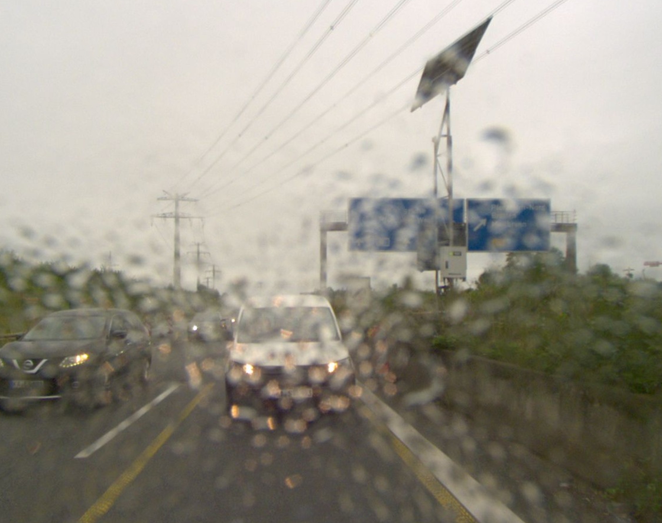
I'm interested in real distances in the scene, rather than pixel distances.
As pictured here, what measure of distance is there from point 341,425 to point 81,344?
5821 mm

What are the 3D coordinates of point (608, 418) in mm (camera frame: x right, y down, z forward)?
(2207, 1277, 4480)

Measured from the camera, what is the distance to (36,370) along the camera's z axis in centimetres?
755

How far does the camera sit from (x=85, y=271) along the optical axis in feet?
210

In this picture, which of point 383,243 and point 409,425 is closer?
point 409,425

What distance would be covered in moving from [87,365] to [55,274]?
48.4 meters

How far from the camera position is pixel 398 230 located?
43.9 meters

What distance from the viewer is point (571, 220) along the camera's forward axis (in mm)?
46662

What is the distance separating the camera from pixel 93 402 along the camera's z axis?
26.4 ft

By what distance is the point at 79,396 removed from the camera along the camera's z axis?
7.64 meters

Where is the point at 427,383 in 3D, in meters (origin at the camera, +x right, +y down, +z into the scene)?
(1.66, 2.19, 9.59)

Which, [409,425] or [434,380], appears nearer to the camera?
[409,425]

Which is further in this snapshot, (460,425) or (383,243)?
(383,243)

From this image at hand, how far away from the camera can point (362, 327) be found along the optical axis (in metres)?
16.9

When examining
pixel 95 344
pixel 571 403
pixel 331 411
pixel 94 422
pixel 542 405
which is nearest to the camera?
pixel 571 403

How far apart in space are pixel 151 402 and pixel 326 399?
4.37 m

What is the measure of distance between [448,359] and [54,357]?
243 inches

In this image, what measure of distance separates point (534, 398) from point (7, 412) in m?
7.72

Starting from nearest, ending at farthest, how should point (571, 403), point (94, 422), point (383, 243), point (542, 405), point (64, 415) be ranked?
point (571, 403)
point (542, 405)
point (94, 422)
point (64, 415)
point (383, 243)

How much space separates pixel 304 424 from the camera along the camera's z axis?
24.4 ft

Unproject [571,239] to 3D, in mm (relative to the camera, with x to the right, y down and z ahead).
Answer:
(19096, -1532, 46138)

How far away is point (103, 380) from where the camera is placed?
331 inches

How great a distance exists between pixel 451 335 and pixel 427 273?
203 centimetres
